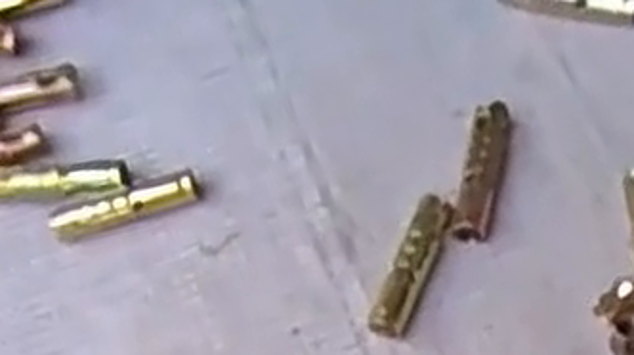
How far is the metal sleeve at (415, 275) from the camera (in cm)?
34.6
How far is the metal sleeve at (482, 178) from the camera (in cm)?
35.7
